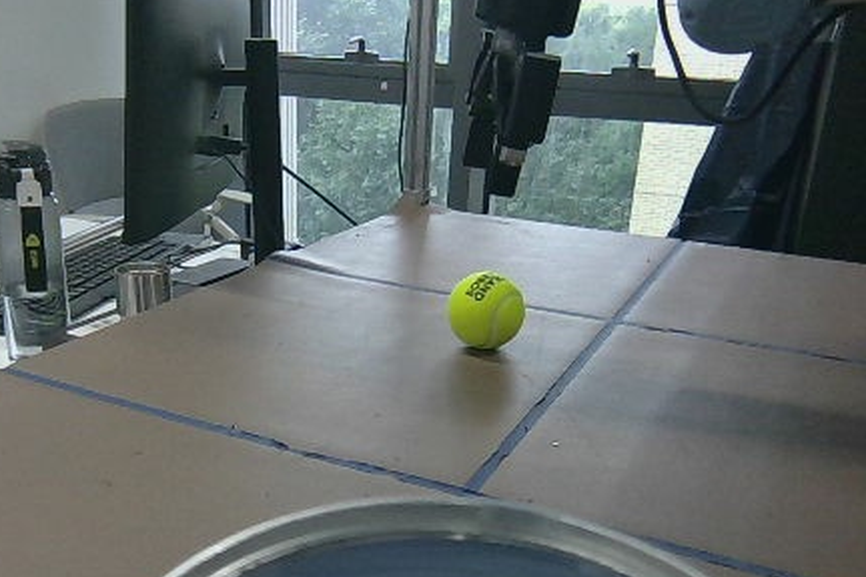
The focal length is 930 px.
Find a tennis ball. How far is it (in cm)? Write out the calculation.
Pixel: (486, 305)
Edges: (453, 331), (518, 288)
Apparent size = √((518 - 453)² + (331 - 288)²) = 78 px
True size ≈ 6.6 cm
Depth = focal length × true size / apparent size = 930 × 6.6 / 78 = 78.7 cm
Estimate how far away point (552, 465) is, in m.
0.62
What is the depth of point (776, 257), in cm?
116.9
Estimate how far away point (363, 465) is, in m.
0.61
